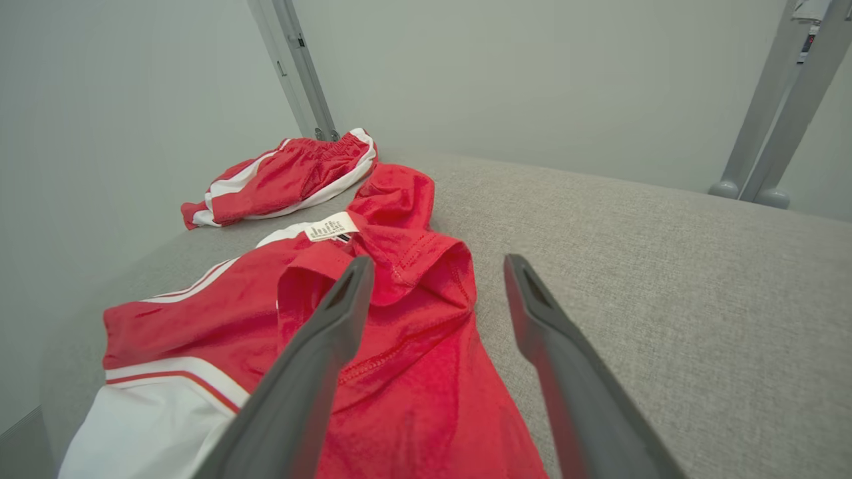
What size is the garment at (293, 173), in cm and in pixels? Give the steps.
Real size ~ 26.6 cm
Edges: (181, 212), (376, 146)
Size in pixels = sqrt((376 - 181)**2 + (212 - 146)**2) = 206 px
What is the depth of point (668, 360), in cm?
18.0
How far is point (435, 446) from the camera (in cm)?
15.3
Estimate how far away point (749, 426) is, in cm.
14.8
